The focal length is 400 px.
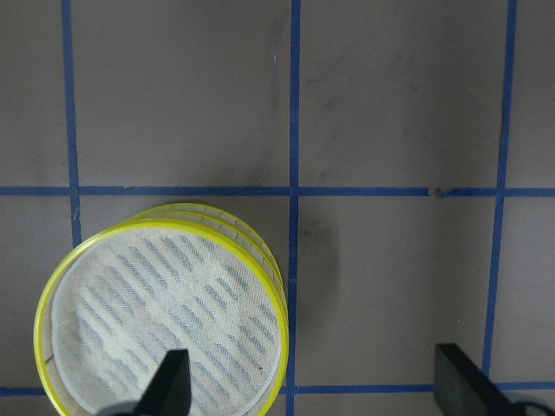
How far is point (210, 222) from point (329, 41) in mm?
237

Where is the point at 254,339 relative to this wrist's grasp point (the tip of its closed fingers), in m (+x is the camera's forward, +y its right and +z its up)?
(0.225, -0.038, -0.069)

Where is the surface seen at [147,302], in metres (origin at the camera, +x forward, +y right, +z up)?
(0.378, -0.127, -0.091)

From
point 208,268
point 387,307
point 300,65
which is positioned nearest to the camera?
point 208,268

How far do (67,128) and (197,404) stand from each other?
0.323 meters

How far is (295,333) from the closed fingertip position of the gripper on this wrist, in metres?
0.331

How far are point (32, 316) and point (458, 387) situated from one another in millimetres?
490

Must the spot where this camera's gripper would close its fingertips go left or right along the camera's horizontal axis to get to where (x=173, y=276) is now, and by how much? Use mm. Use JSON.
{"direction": "left", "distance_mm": 113}

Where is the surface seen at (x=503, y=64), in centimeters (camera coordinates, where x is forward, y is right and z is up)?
(44.7, 24.7, 15.8)

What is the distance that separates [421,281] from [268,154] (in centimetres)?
23.4

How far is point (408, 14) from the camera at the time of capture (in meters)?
0.436

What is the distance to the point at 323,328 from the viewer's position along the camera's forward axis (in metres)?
0.478

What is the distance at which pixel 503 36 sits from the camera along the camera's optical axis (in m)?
0.443

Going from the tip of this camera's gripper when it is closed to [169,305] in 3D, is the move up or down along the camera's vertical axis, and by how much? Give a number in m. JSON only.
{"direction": "down", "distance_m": 0.035}

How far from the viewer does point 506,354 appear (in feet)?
1.603

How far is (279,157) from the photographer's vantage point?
1.481 feet

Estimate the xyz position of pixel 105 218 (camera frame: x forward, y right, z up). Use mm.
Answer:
(453, -201, -15)

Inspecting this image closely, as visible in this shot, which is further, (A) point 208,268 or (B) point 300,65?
(B) point 300,65

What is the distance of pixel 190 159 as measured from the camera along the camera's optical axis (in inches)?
17.66

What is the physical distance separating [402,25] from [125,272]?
0.386 metres

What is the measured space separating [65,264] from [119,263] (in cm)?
4.6

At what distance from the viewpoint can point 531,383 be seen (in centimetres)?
49.4

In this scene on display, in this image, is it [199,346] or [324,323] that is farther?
[324,323]

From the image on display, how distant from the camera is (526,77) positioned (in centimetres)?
44.9

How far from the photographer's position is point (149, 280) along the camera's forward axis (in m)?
0.376

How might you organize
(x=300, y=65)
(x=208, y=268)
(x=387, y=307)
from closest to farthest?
(x=208, y=268)
(x=300, y=65)
(x=387, y=307)
